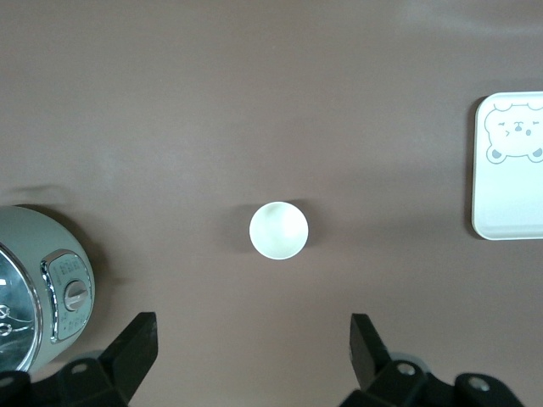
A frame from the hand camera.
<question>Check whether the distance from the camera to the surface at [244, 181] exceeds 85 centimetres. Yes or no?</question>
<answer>no</answer>
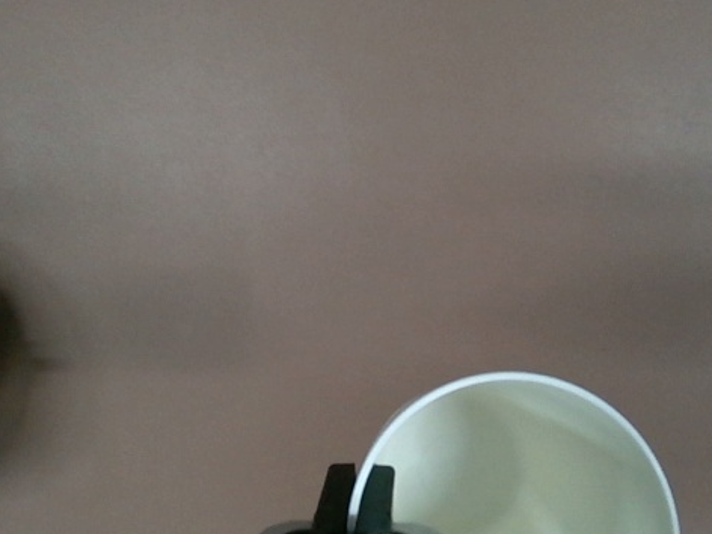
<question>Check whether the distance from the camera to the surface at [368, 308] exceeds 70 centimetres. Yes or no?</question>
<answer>no</answer>
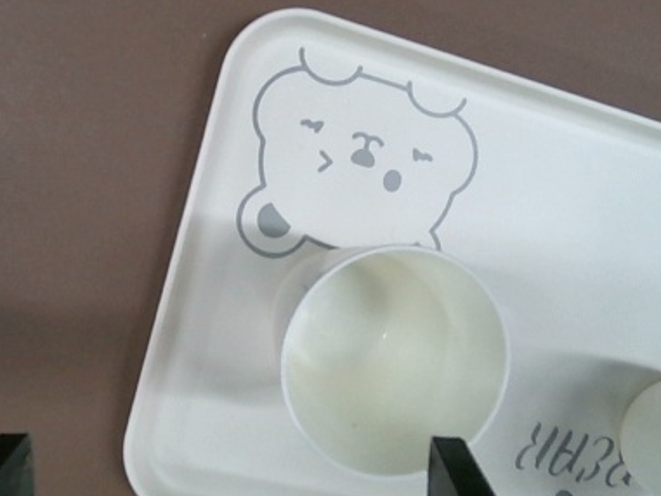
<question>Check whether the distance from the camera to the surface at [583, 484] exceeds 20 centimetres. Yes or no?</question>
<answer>yes</answer>
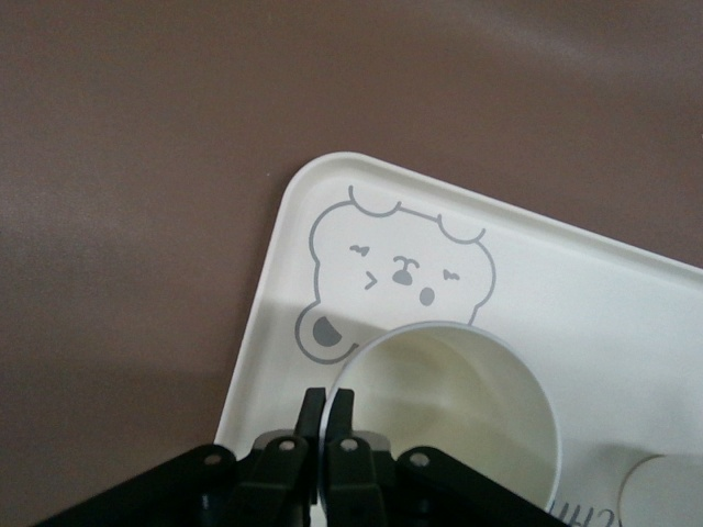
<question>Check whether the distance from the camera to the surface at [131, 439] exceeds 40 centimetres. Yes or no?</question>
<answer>no</answer>
